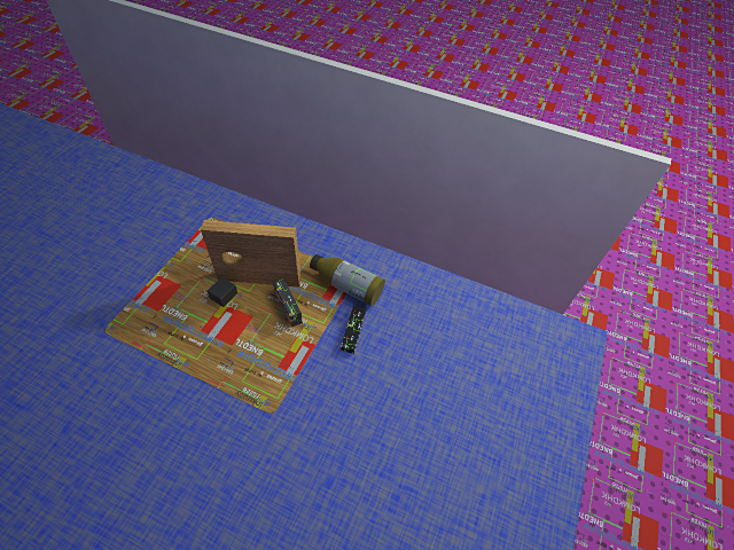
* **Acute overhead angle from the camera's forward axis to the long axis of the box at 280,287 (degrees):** 31 deg
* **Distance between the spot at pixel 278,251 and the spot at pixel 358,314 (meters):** 0.184 m
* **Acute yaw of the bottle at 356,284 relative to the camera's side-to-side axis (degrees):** 30 deg
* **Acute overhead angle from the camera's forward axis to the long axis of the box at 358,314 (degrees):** 9 deg
